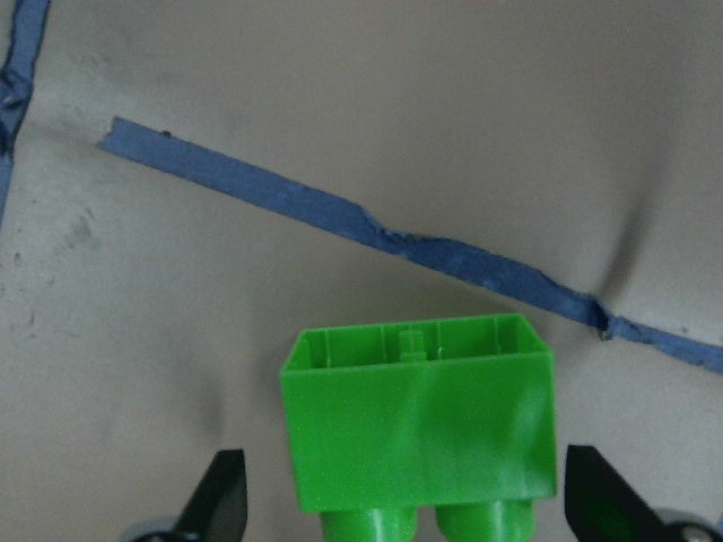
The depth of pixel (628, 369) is 14.9 cm.
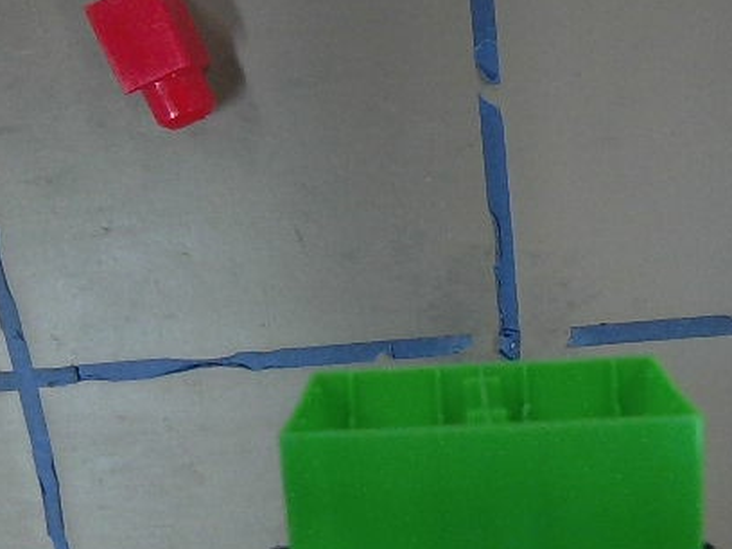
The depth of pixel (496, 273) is 38.1 cm.
